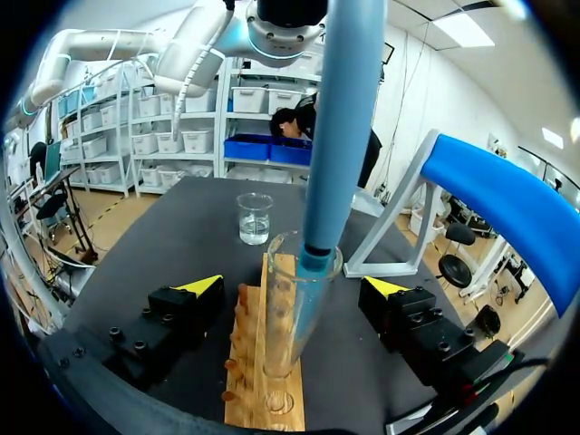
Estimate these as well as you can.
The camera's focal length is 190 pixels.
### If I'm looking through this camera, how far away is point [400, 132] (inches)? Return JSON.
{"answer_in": 82.7}

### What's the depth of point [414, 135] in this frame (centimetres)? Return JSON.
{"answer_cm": 211.4}

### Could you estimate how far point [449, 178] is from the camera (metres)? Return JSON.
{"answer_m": 0.167}

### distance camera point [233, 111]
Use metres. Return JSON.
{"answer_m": 1.515}

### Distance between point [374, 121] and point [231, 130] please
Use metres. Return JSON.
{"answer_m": 1.703}

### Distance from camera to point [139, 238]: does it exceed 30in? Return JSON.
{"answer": false}

